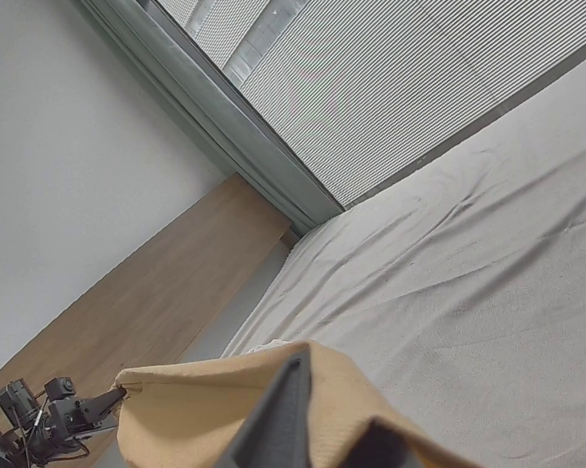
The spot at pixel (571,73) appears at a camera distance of 64 cm.
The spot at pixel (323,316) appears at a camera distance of 78 cm.
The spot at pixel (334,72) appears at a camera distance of 117 cm.
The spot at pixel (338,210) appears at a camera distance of 146 cm.
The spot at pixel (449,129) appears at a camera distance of 107 cm.
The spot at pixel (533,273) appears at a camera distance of 37 cm.
